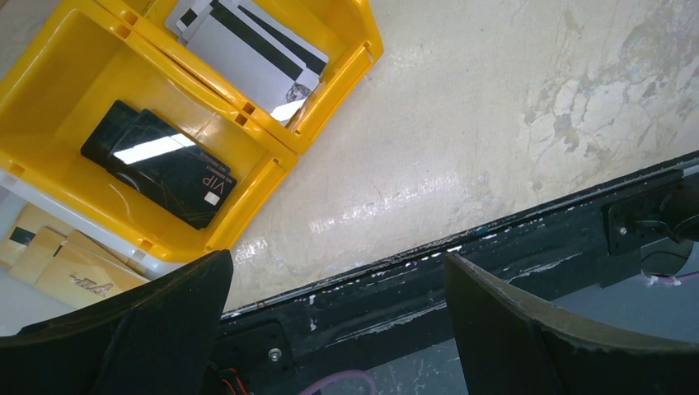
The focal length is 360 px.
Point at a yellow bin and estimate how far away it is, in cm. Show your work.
Position in the image: (88, 65)
Opposite edges: (79, 212), (186, 72)
Size in the image = √((186 − 79)² + (212 − 72)²) = 176 px
Actual size ≈ 11.8 cm
Distance = focal length × actual size / size in the image = 360 × 11.8 / 176 = 24.1 cm
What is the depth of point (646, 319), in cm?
49.1
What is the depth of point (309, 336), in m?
0.378
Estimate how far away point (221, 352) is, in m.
0.356
